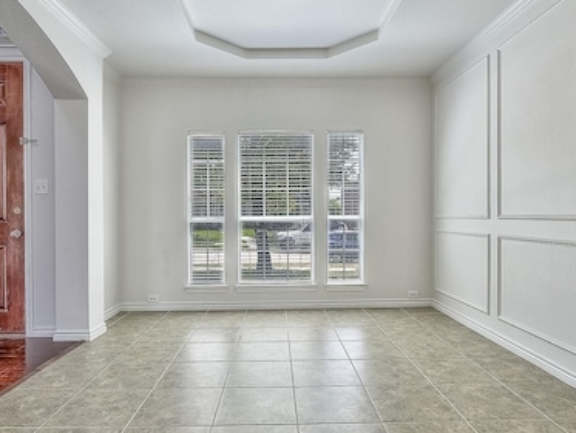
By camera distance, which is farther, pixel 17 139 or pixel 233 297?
pixel 233 297

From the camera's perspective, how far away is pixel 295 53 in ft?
14.9

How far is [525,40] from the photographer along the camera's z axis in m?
3.38

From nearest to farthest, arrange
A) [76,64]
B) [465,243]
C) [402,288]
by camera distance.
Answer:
[76,64]
[465,243]
[402,288]

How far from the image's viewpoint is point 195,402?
8.47 feet

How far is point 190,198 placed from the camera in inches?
202

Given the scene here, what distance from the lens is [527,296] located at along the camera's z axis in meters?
3.37

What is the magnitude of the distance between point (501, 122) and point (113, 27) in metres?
3.51

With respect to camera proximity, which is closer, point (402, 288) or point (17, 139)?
point (17, 139)

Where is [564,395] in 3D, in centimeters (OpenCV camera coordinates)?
(175, 113, 271)

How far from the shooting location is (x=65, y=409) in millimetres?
2494

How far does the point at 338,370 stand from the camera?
123 inches

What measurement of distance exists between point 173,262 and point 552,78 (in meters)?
4.12

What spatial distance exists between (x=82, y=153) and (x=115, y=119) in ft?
3.54

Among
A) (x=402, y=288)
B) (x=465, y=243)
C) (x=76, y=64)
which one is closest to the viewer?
(x=76, y=64)

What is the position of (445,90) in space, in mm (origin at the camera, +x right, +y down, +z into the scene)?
(1783, -1424, 4858)

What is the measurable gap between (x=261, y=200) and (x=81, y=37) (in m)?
2.50

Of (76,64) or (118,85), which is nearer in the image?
(76,64)

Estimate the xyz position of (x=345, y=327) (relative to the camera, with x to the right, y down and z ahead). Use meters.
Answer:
(0.58, 1.13, 4.32)

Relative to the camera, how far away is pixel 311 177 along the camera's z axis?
5.20m

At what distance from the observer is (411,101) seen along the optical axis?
5232 millimetres

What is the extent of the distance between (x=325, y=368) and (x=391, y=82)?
141 inches

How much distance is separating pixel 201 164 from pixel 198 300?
1644mm
